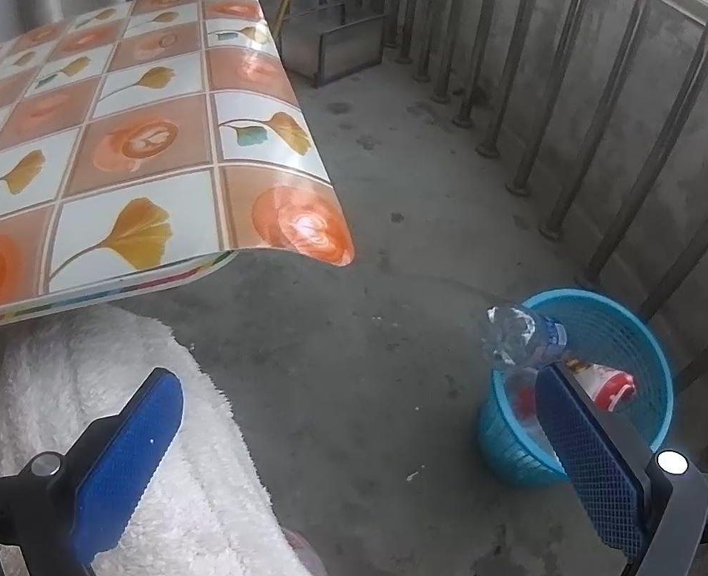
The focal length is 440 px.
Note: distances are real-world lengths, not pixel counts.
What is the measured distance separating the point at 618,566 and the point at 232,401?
0.641 metres

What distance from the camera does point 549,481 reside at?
0.554m

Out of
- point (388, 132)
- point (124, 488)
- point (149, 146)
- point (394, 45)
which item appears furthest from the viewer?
point (394, 45)

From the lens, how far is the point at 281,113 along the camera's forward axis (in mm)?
296

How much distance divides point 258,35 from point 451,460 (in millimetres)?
596

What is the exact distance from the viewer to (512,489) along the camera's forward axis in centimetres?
55.4

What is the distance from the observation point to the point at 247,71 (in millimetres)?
321

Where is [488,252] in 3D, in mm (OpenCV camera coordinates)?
(265, -68, 832)

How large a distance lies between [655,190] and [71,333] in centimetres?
91.5

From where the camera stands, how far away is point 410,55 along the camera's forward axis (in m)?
1.343

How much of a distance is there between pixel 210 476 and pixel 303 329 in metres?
0.491

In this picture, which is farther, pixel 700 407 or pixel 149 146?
pixel 700 407

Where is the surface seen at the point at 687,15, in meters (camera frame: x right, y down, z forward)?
(0.582, -0.458, 0.479)

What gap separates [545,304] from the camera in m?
0.507

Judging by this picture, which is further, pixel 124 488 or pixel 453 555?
pixel 453 555

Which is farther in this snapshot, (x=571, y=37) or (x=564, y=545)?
(x=571, y=37)

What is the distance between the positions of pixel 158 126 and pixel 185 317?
1.614ft

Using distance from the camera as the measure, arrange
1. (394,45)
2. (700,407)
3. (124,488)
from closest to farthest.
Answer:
1. (124,488)
2. (700,407)
3. (394,45)

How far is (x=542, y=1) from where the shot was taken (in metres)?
0.817

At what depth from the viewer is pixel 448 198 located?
92.2 cm

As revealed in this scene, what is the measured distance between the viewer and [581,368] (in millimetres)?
486

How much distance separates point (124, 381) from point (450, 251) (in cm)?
69.2

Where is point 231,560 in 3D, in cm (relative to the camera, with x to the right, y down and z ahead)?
(-6.2, 13.9, 18.5)
